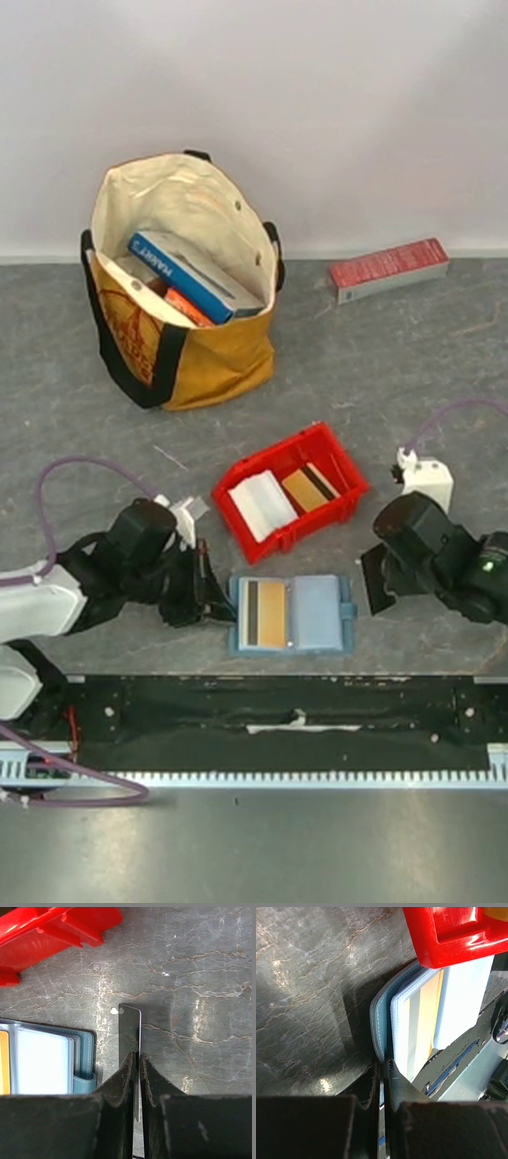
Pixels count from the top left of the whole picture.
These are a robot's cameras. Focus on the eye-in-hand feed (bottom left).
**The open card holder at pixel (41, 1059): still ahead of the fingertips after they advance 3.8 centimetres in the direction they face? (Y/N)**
N

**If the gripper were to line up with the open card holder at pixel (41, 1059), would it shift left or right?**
Easy: left.

